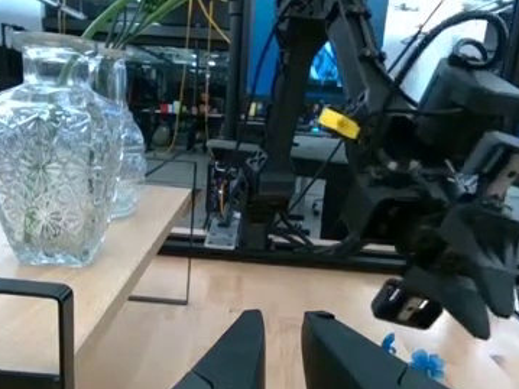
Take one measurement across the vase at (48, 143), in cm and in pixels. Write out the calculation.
Actual span ≈ 12.9 cm
Edges: (48, 33), (48, 263)
Span in the image = 263 - 33 = 230 px
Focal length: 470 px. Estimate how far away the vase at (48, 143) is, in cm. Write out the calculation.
Distance = focal length × actual span / span in the image = 470 × 12.9 / 230 = 26.4 cm
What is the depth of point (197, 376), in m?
0.07
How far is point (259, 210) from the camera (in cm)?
76.7
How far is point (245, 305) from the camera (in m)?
0.61
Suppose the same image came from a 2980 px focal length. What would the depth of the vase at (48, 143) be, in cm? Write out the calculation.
Distance = focal length × actual span / span in the image = 2980 × 12.9 / 230 = 167.1 cm
